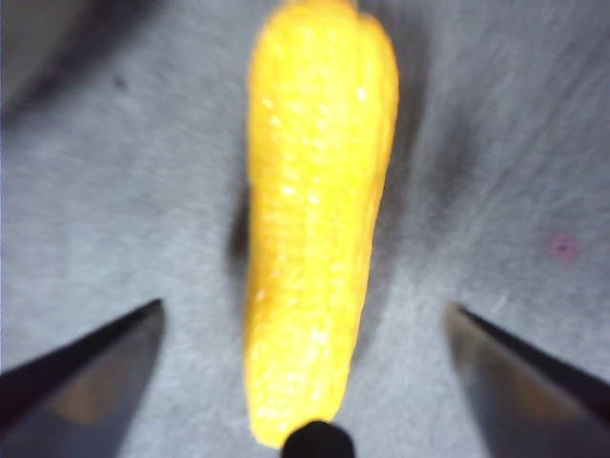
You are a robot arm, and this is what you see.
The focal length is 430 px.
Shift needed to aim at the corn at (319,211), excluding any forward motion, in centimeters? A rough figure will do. 0 to the right; 3 up
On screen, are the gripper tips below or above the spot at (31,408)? above
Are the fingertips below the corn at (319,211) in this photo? yes
